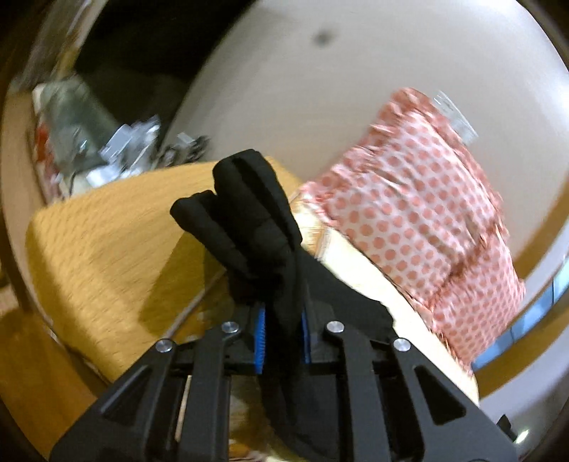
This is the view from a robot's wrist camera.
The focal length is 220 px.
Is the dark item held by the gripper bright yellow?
No, the item in the gripper is black or very dark navy.
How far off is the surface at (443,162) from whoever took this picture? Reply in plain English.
The distance from the camera to the surface at (443,162) comes out to 43.0 cm.
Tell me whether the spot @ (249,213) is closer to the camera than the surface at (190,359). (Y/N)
N
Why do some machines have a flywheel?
A flywheel stores rotational energy, which helps keep the machine turning at a steady speed.
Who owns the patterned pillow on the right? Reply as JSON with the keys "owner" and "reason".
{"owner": null, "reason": "The photo doesn't show who the pillow belongs to."}
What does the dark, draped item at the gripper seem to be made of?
Soft fabric
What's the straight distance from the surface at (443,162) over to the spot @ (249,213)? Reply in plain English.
Going straight from the surface at (443,162) to the spot @ (249,213) covers 56.3 cm.
